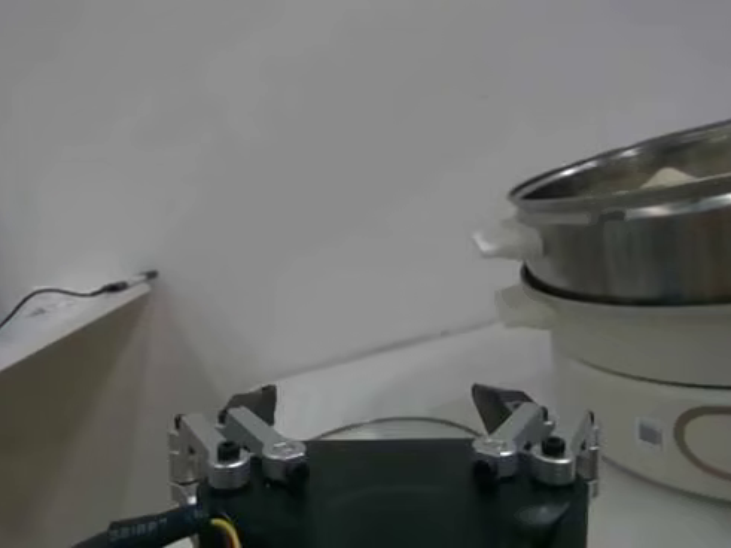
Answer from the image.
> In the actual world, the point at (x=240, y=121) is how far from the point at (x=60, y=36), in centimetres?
29.1 centimetres.
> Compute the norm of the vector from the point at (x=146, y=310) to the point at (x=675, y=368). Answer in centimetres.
73.1 centimetres.
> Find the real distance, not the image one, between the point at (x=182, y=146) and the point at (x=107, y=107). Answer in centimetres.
12.5 centimetres.
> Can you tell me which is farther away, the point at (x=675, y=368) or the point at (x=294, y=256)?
The point at (x=294, y=256).
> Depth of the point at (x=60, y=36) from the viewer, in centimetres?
69.4 centimetres.
